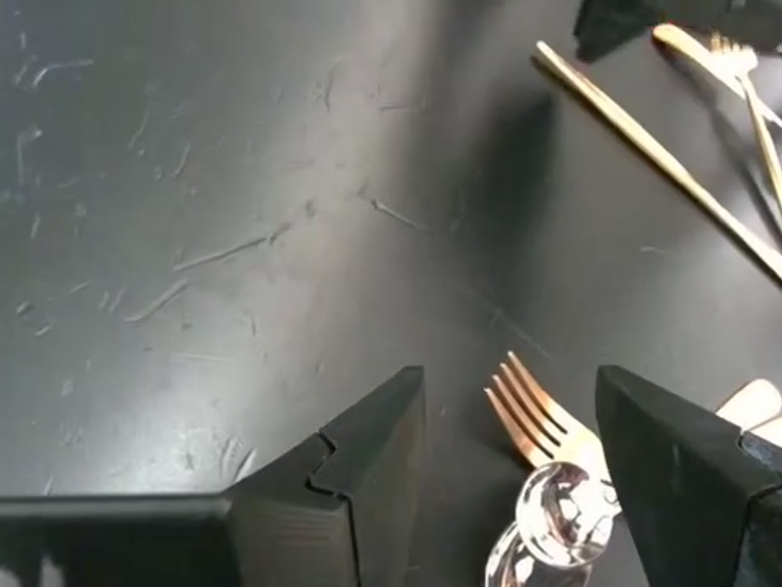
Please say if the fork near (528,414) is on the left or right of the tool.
right

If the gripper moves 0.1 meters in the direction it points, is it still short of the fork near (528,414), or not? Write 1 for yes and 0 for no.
0

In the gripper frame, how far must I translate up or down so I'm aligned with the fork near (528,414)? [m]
0.060 down

